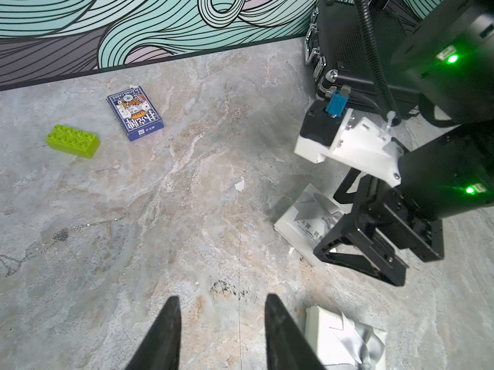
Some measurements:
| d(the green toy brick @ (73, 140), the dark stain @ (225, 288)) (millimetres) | 292 |
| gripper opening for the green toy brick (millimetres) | 36 |
